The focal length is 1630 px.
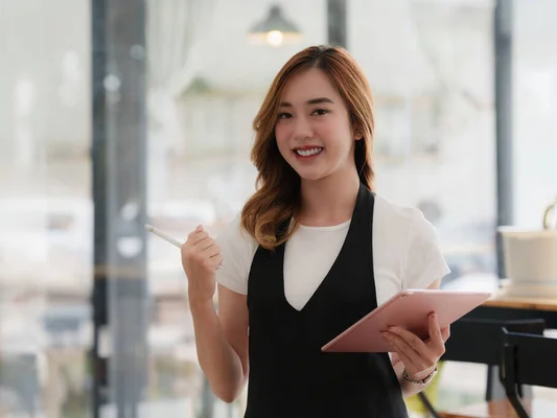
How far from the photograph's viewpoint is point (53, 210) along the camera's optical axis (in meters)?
6.99

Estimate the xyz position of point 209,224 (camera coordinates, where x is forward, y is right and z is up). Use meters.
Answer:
(7.56, -0.32, -0.07)

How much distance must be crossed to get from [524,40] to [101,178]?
8.30ft

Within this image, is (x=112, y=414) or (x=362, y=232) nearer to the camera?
(x=362, y=232)

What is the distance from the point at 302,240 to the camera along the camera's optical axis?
3153 mm

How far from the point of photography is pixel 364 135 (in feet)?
10.4

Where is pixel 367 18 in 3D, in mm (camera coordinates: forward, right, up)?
(8031, 436, 936)

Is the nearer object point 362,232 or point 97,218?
point 362,232

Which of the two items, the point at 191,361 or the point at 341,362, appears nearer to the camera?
the point at 341,362

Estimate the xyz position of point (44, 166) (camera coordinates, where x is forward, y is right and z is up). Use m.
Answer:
(6.96, -1.00, 0.18)

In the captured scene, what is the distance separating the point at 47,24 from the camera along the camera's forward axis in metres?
6.94

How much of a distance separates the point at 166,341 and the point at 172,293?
0.22 meters

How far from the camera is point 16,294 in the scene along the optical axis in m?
6.86

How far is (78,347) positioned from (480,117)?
2624 millimetres

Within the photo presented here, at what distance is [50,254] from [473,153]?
2585mm

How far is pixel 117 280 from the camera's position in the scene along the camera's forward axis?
284 inches

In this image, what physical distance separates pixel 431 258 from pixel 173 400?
4.62m

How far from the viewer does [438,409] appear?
8488 mm

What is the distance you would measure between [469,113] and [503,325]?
4.16 metres

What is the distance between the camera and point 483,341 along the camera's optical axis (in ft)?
15.1

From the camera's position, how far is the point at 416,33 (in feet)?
27.2
